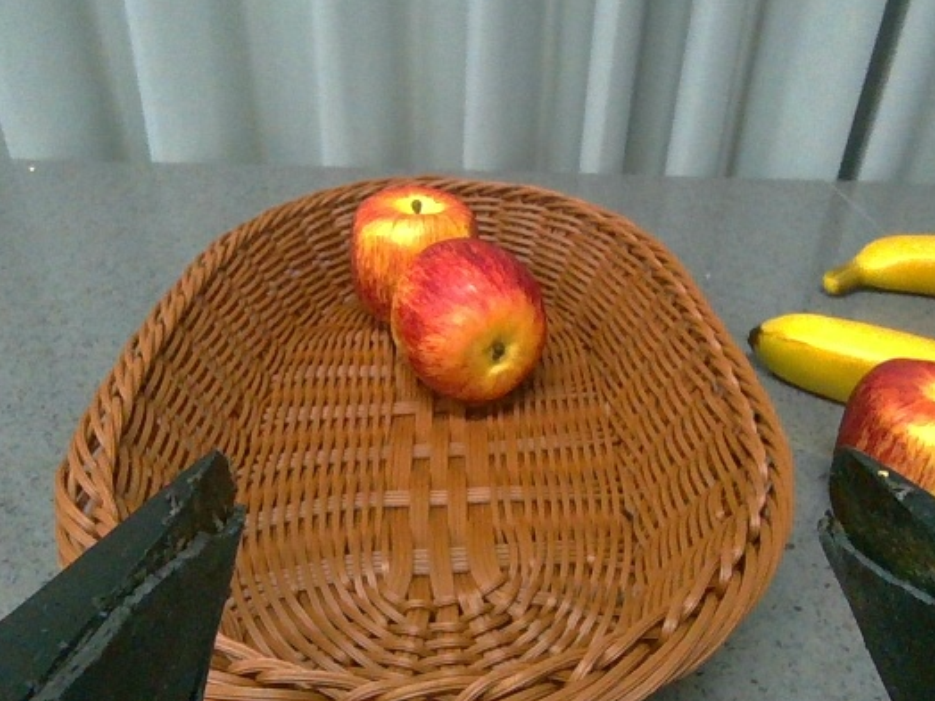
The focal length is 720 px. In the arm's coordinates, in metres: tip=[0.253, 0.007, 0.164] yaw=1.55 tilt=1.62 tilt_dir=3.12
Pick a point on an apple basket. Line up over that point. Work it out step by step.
Apple basket: at (723, 587)
Where the gripper would land: below the picture
Error right in the picture: about 0.061 m
Error up in the picture: about 0.047 m
Picture right, in the arm's axes = (cos(yaw), sin(yaw)) = (cos(1.55), sin(1.55)) = (0.021, 1.000)
Picture up, in the arm's axes = (-sin(yaw), cos(yaw)) = (-1.000, 0.021)
Move = error right * picture right + error up * picture up = 0.061 * (0.021, 1.000) + 0.047 * (-1.000, 0.021) = (-0.046, 0.062) m
New position = tip + move = (0.253, 0.007) + (-0.046, 0.062) = (0.207, 0.069) m
Distance to move = sqrt((-0.046)^2 + 0.062^2) = 0.077 m
Lined up already (within 0.02 m)? 0.077 >= 0.02, so no
